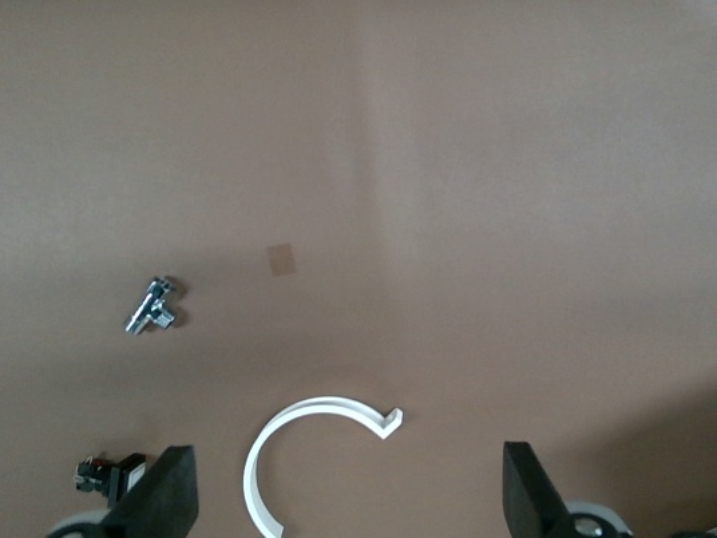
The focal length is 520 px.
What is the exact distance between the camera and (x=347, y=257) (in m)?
0.508

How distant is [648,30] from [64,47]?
1.822 feet

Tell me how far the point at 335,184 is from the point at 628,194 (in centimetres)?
28.9

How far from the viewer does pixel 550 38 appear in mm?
481

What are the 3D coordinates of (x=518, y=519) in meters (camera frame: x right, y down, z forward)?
(0.040, 0.063, 0.129)

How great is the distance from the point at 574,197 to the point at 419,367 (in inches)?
8.95

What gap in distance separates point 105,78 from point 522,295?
45.2 cm

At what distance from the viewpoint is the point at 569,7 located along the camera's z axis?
0.478 metres

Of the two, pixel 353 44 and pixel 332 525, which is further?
pixel 332 525

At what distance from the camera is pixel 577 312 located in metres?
0.509

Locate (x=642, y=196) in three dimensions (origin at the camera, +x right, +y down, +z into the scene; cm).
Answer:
(28.1, -7.2, 49.5)

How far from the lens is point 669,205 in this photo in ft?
1.625

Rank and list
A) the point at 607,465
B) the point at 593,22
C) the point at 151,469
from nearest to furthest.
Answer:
the point at 151,469, the point at 593,22, the point at 607,465

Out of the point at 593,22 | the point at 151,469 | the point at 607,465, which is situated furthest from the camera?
the point at 607,465

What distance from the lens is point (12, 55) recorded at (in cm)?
49.4

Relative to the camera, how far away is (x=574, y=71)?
0.484 meters

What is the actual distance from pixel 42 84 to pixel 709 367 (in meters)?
0.713

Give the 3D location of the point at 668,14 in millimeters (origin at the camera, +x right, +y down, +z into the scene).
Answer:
(299, -246, 476)

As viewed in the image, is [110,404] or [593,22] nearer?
[593,22]

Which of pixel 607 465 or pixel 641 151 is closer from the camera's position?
pixel 641 151

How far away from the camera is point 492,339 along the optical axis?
20.23 inches

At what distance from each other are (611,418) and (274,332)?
354 millimetres

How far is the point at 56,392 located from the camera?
52.9cm
